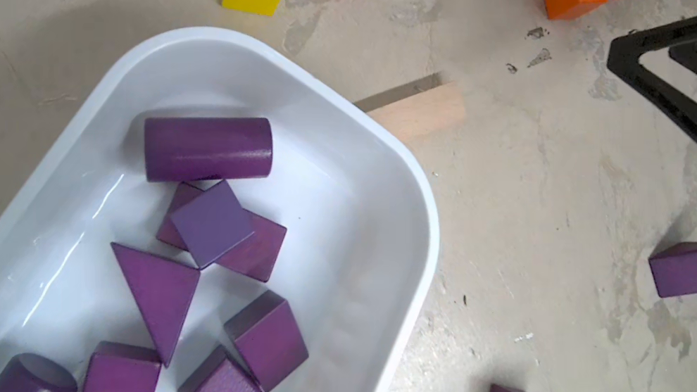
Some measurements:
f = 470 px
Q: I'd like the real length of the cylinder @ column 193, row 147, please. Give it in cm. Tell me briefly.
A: Estimated 6 centimetres.
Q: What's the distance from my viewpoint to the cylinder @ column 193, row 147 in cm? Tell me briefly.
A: I'd say 22 centimetres.
